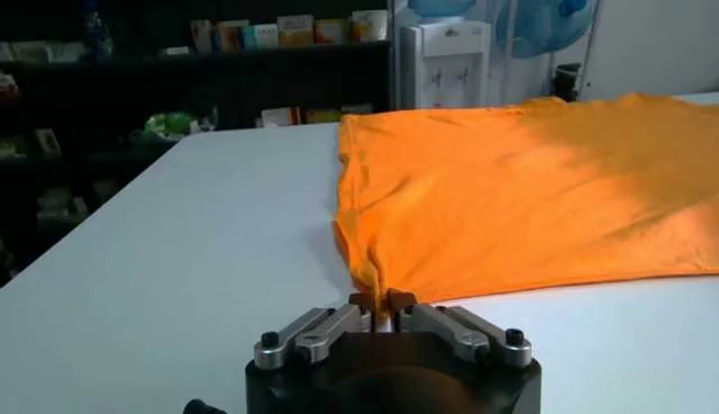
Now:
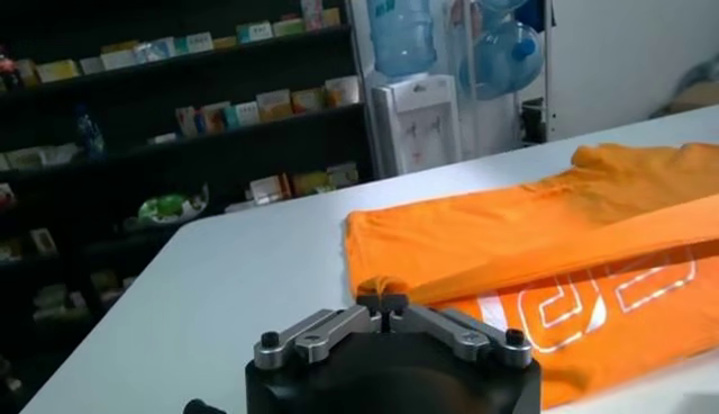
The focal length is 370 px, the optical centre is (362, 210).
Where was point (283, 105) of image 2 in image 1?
[305, 32]
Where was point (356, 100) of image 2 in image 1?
[383, 37]
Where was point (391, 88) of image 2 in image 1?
[421, 28]
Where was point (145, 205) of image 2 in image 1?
[152, 119]
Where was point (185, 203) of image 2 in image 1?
[193, 122]
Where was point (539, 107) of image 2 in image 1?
[575, 73]
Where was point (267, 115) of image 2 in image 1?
[287, 41]
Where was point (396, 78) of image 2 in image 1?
[428, 18]
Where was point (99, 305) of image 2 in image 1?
hidden
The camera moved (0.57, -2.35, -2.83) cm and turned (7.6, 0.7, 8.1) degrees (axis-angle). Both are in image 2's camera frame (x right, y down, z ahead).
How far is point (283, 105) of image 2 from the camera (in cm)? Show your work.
In image 1: (305, 32)
Lens distortion: small
Corrected for the turn = (305, 32) rotated by (-7.6, -0.7, -8.1) degrees = (283, 98)
Shift in y = 98 - 105 = -7 px, too small to triangulate
Depth by eye: about 168.3 cm
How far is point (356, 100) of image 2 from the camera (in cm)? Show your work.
In image 1: (383, 37)
Lens distortion: small
Corrected for the turn = (383, 37) rotated by (-7.6, -0.7, -8.1) degrees = (358, 93)
Shift in y = 93 - 100 = -7 px, too small to triangulate
Depth by eye: about 157.5 cm
